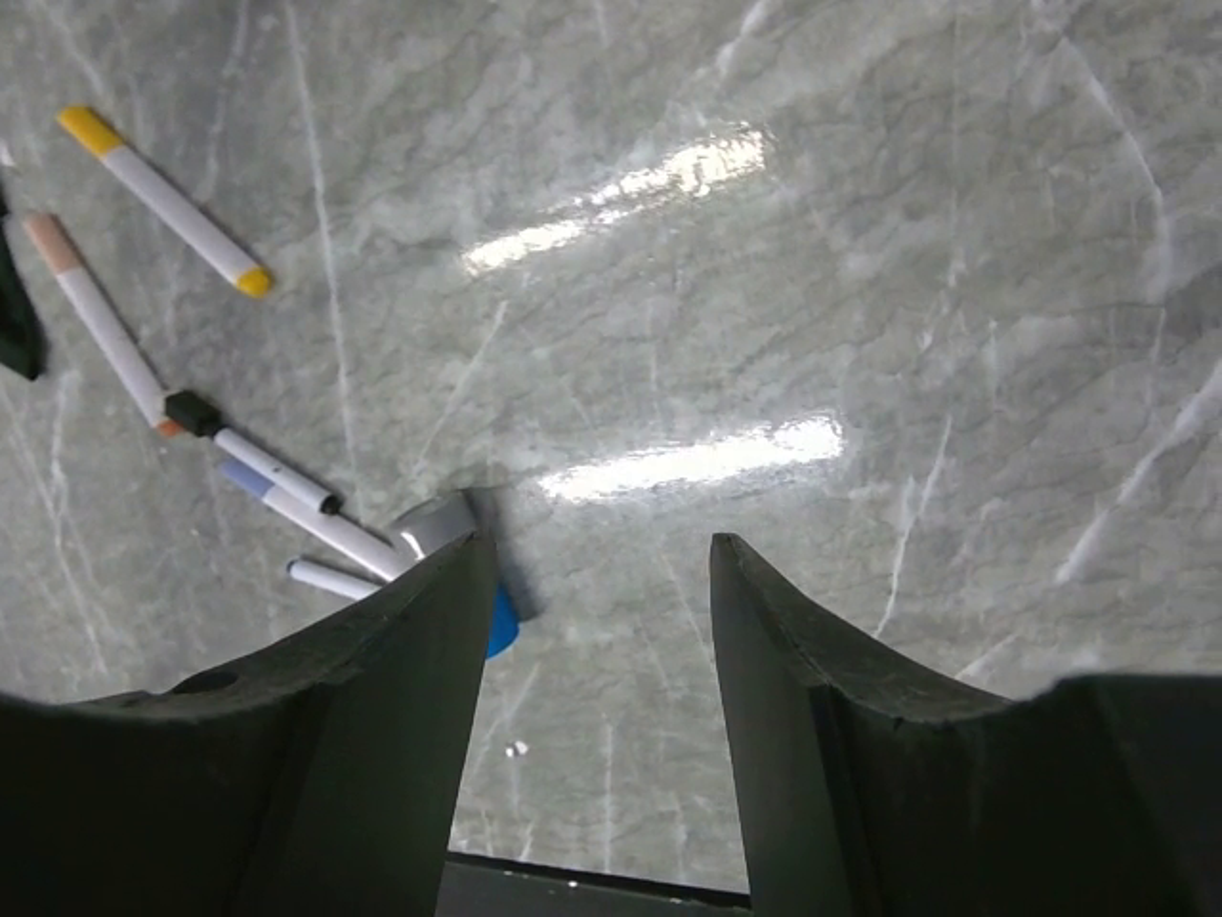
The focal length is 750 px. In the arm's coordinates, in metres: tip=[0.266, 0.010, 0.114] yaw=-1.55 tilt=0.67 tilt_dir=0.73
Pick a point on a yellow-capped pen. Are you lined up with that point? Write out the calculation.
Yellow-capped pen: pixel (96, 134)
Going straight down, the gripper lands at: (766, 399)
Error right in the image: about -0.298 m
Error up in the image: about 0.080 m
Image right, in the arm's axes = (cos(yaw), sin(yaw)) = (cos(-1.55), sin(-1.55)) = (0.021, -1.000)
Image up, in the arm's axes = (-sin(yaw), cos(yaw)) = (1.000, 0.021)
Move = error right * image right + error up * image up = -0.298 * (0.021, -1.000) + 0.080 * (1.000, 0.021) = (0.074, 0.300) m
Goal = tip + move = (0.266, 0.010) + (0.074, 0.300) = (0.340, 0.310) m
Length of the move = sqrt(0.074^2 + 0.300^2) = 0.309 m
Lined up (within 0.02 m)? 0.309 >= 0.02, so no
